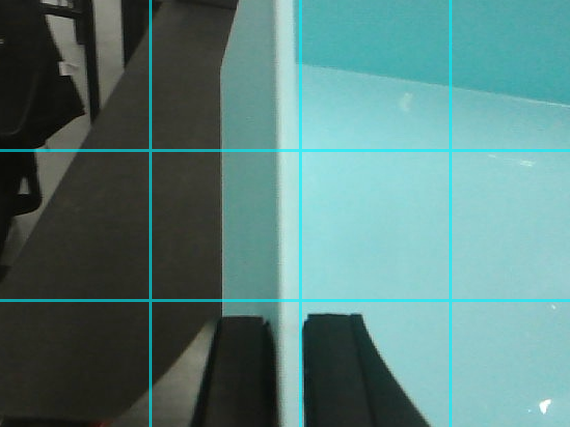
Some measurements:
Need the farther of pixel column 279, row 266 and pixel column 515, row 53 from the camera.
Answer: That's pixel column 515, row 53.
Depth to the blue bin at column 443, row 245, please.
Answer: It's roughly 0.235 m from the lens.
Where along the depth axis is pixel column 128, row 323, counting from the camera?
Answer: Somewhere near 0.510 m.
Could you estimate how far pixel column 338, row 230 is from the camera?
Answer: I'd say 0.231 m.
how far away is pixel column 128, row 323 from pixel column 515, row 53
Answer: It's about 0.417 m.
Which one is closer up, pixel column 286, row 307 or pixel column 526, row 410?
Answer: The closer one is pixel column 286, row 307.
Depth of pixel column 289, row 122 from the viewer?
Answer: It's 0.117 m away.
